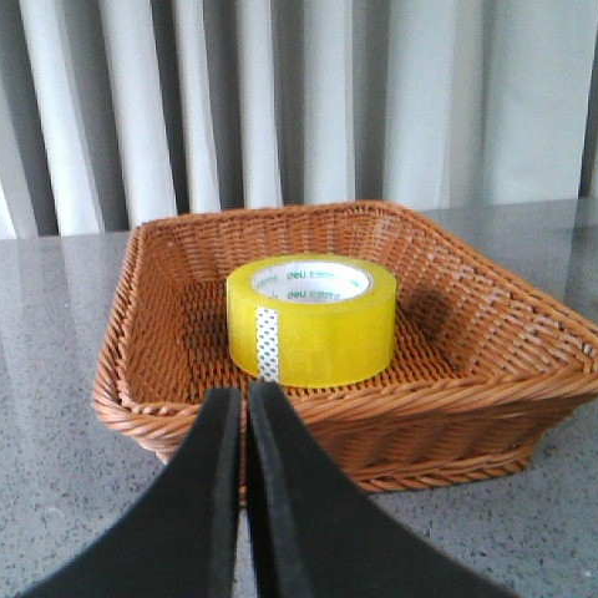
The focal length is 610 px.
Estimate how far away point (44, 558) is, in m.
0.262
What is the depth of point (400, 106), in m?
0.727
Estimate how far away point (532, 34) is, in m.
0.697
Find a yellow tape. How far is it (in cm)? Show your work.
Location: (310, 317)
Opposite edges: (228, 320), (394, 320)
Size in the image = 394 - 228 = 166 px
Physical size ≈ 10.2 cm
Depth = focal length · physical size / size in the image = 610 · 10.2 / 166 = 37.5 cm
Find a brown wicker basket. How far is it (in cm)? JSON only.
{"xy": [496, 361], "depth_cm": 34.8}
